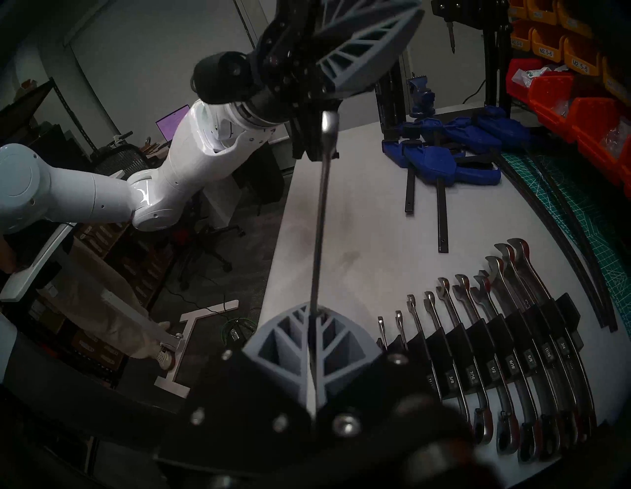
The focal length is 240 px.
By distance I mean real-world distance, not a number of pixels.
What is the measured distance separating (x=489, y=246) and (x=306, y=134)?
0.267 meters

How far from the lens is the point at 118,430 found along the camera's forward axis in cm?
30.9

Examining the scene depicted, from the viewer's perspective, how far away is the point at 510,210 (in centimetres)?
30.9

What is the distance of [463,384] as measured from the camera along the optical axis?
0.591 feet

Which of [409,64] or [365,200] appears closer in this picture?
[365,200]

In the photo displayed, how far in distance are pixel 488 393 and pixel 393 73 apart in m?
0.590

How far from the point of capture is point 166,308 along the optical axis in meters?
1.708

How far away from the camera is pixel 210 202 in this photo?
211.7 centimetres

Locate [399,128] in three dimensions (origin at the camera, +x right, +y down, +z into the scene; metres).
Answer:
(0.202, -0.264, 0.530)

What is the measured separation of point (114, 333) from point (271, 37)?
165.6 centimetres

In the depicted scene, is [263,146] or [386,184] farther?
[263,146]

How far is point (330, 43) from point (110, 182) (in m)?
0.440

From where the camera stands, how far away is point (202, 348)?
4.484 feet

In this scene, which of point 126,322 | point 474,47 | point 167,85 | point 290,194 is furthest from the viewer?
point 167,85

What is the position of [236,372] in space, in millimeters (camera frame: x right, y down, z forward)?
(-21, 36, 63)

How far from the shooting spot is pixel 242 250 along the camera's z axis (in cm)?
192.2

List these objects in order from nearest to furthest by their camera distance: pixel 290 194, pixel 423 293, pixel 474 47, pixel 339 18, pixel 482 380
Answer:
pixel 339 18
pixel 482 380
pixel 423 293
pixel 290 194
pixel 474 47

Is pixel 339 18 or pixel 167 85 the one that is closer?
pixel 339 18

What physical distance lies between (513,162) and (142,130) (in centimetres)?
298.8

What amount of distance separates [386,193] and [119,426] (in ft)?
2.034

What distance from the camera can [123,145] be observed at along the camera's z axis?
1177 millimetres

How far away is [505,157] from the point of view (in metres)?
0.389

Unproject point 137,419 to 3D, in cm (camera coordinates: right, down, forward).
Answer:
(-31.0, 31.7, 34.8)
